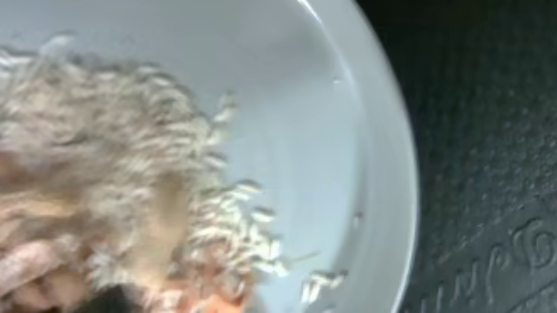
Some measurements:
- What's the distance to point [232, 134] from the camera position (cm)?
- The camera is 16.8 cm from point [232, 134].
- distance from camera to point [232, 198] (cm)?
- 17.3 cm.
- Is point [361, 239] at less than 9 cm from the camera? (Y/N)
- N
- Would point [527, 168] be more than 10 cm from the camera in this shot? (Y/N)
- Y
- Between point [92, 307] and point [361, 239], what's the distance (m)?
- The distance is about 0.096 m.
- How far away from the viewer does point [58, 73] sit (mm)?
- That's 174 mm.
